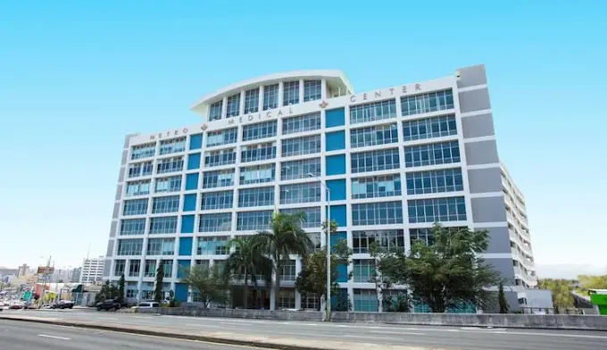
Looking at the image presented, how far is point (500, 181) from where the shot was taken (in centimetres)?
4200

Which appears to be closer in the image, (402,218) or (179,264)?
(402,218)

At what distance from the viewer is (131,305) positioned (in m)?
58.1

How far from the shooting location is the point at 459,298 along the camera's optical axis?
32.6m

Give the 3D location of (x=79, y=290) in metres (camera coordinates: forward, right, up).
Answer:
(75.44, -44.02, -22.76)

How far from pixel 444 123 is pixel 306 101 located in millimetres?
20915

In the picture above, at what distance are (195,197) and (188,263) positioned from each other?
1029 centimetres

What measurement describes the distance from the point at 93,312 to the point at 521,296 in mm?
50883

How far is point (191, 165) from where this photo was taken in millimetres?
63469

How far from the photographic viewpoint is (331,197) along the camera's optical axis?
50.4 meters

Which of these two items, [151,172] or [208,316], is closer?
[208,316]

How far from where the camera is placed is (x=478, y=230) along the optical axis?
38406mm

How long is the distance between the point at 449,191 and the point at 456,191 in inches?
31.3

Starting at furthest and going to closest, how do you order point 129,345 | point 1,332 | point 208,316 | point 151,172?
point 151,172 → point 208,316 → point 1,332 → point 129,345

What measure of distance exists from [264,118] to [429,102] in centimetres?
2425

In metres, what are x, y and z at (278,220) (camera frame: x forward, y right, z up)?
(41.69, -2.77, -4.90)

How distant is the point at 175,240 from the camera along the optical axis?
2389 inches

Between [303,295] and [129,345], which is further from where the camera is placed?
[303,295]

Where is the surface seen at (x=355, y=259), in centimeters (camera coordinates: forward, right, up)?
(4647, 633, -1023)

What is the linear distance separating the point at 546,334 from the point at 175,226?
54436 mm

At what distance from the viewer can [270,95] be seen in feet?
202

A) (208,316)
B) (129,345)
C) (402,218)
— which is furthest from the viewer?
(402,218)

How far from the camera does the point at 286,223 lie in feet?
135
